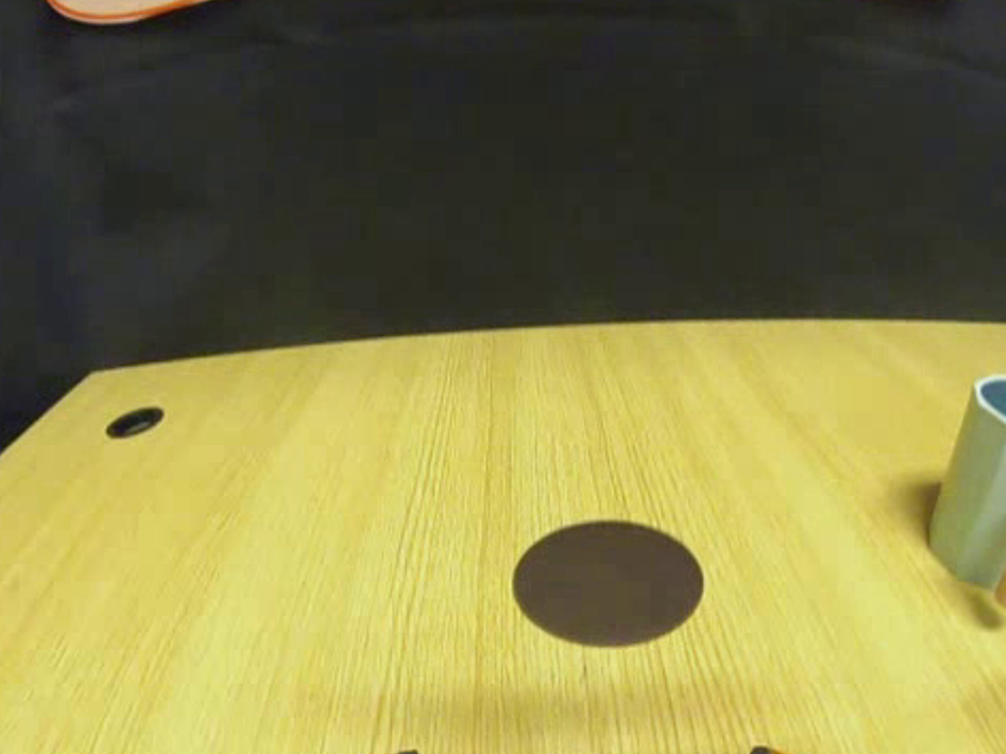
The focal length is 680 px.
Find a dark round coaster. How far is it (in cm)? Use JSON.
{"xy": [606, 571], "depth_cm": 33.3}
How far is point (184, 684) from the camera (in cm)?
26.1
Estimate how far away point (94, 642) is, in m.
0.28
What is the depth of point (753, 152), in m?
0.51
